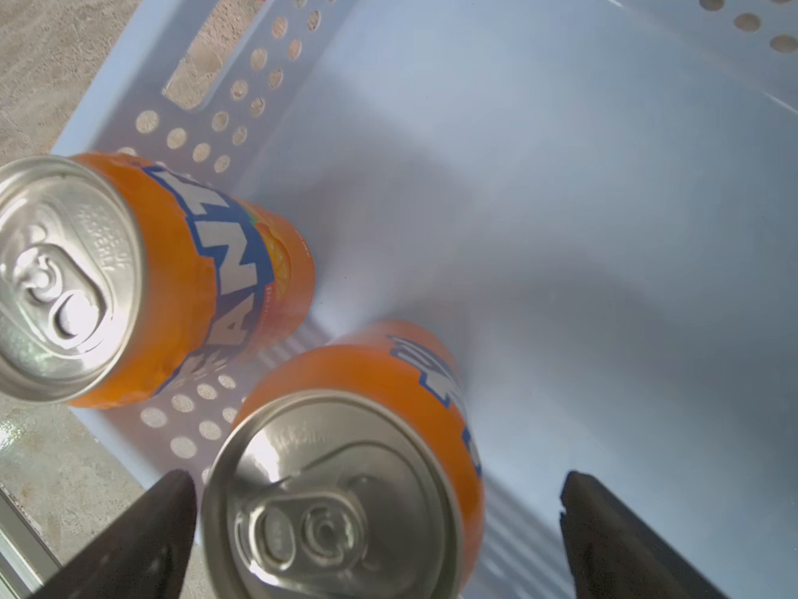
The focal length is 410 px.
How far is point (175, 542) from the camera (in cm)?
8.2
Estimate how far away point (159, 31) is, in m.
0.132
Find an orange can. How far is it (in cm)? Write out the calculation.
Position in the image: (316, 495)
Endpoints: (216, 459), (478, 459)
Size in pixels = 478 - 216 = 262 px
Physical size ≈ 5.8 cm
Distance = focal length · physical size / size in pixels = 410 · 5.8 / 262 = 9.1 cm
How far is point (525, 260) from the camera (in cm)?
18.6
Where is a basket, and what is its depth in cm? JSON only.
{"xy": [596, 115], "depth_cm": 18.3}
